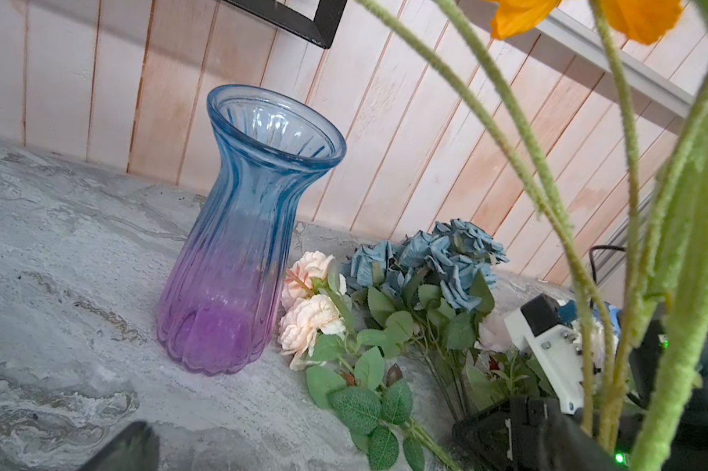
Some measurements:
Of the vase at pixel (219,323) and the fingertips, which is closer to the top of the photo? the vase at pixel (219,323)
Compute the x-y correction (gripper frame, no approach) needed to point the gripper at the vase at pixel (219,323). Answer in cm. 9.8 centimeters left, 12.6 centimeters down
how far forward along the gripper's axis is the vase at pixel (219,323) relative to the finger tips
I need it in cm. about 18.4 centimeters
